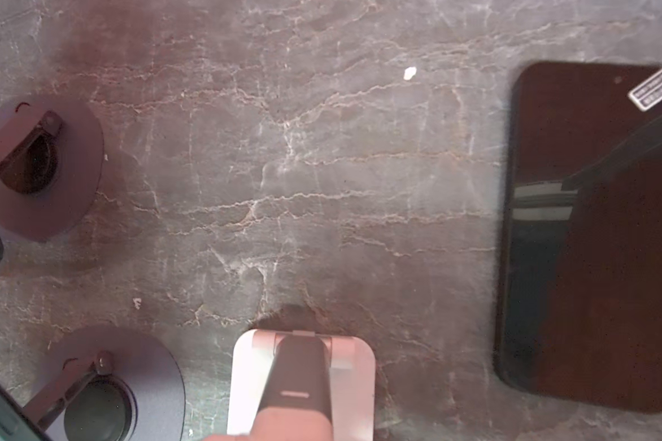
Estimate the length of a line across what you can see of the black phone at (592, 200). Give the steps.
True size ≈ 14.7 cm
Endpoints: (586, 401), (597, 63)
Apparent size = √((597 - 586)² + (401 - 63)²) = 338 px
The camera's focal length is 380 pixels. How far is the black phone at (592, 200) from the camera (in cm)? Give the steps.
Depth = focal length × true size / apparent size = 380 × 14.7 / 338 = 16.5 cm
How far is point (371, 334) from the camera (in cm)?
18.3
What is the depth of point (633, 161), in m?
0.173
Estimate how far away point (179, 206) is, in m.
0.204
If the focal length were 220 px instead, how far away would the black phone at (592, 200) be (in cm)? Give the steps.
Depth = focal length × true size / apparent size = 220 × 14.7 / 338 = 9.6 cm
